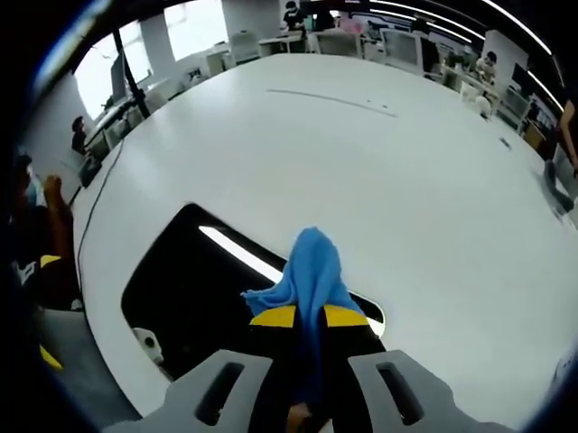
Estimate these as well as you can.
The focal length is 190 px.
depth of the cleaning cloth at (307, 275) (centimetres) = 11.0
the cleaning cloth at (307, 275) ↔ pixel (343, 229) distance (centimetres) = 6.5
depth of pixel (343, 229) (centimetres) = 16.0
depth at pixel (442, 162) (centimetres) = 20.6
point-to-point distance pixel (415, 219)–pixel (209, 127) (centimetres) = 34.7
